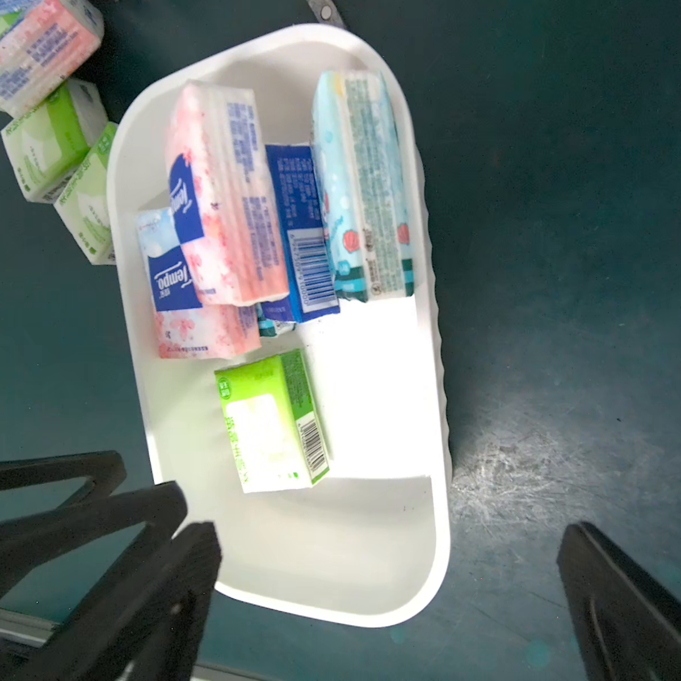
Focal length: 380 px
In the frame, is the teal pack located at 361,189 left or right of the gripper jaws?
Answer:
left
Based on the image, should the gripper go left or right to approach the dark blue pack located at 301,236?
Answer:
left
